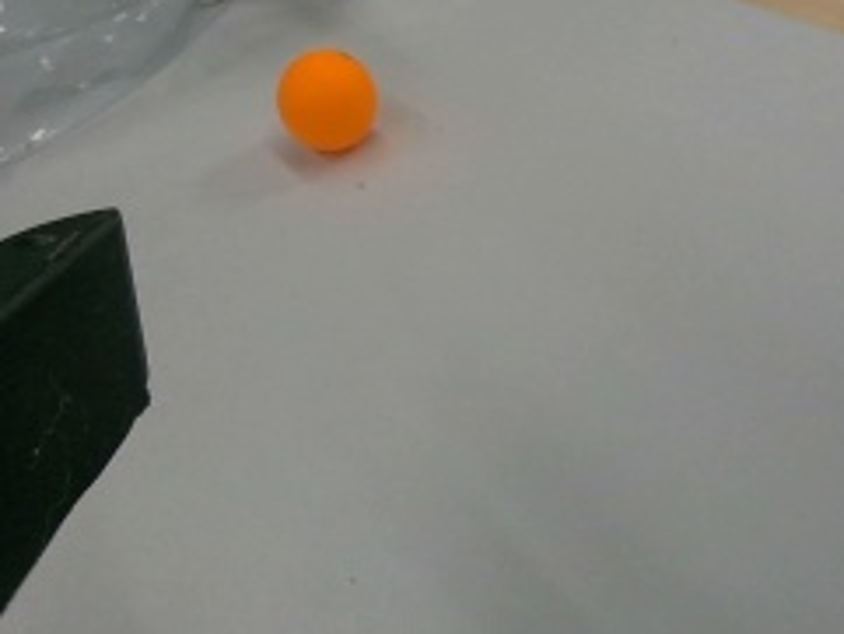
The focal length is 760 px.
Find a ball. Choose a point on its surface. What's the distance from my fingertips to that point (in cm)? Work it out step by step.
Where the fingertips would meet: at (521, 292), depth ≈ 11.2 cm
Ball: at (323, 96), depth ≈ 29.4 cm
Ahead = object depth - fingertip depth = 29.4 - 11.2 = 18.2 cm
Right of the fingertips ≈ -6.2 cm
Down from the fingertips ≈ -6.5 cm
Straight-line distance = √(ahead² + right² + down²) = √(18.2² + (-6.2)² + (-6.5)²) = 20.3 cm
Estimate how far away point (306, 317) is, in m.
0.252
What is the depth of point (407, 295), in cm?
25.4
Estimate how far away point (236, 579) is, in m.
0.188
